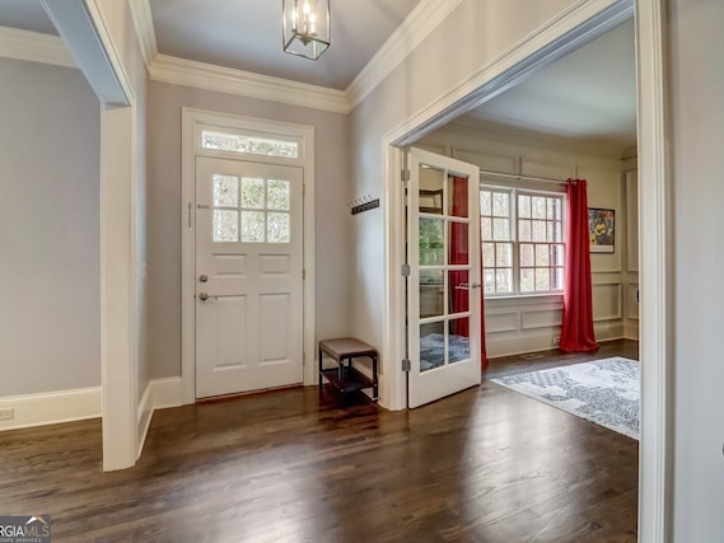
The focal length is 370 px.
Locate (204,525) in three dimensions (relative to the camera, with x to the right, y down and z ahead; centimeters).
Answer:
(-67, 108, 162)

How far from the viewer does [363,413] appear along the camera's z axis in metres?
2.80

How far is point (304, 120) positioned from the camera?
3.46 meters

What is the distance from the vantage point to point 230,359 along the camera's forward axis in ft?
10.6

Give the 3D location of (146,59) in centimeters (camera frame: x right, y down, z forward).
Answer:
(-156, -155, 280)

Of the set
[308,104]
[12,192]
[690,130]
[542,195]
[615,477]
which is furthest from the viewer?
[542,195]

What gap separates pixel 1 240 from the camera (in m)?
2.64

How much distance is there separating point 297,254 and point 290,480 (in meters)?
1.94

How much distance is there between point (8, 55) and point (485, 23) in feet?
10.3

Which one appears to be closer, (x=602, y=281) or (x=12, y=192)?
(x=12, y=192)

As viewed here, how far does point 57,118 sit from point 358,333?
279 cm

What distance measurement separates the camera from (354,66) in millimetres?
3042

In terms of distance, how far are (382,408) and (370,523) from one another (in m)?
1.30

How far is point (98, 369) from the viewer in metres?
2.88

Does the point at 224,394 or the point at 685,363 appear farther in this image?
the point at 224,394

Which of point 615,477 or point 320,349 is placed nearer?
point 615,477

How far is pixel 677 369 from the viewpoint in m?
1.12

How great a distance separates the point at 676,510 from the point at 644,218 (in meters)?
0.93

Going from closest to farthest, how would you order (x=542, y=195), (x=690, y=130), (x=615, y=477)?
(x=690, y=130), (x=615, y=477), (x=542, y=195)

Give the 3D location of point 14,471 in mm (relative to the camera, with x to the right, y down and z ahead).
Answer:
(-1854, 1068, 2079)

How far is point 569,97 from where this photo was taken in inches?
134

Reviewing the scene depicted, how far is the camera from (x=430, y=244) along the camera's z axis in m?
3.02

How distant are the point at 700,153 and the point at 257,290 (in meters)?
2.98
